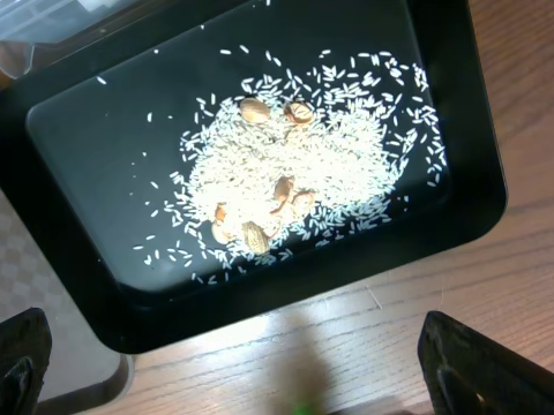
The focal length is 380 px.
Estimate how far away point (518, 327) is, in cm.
28.9
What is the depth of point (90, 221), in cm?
26.8
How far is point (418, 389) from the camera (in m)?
0.313
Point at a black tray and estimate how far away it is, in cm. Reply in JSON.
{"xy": [62, 131], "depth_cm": 24.6}
